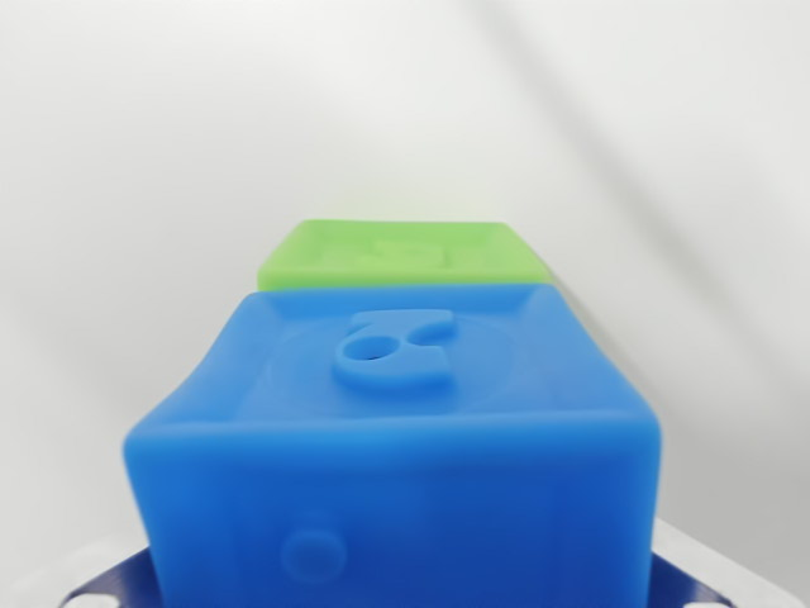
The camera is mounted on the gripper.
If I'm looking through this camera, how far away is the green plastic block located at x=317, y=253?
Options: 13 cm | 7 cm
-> 13 cm
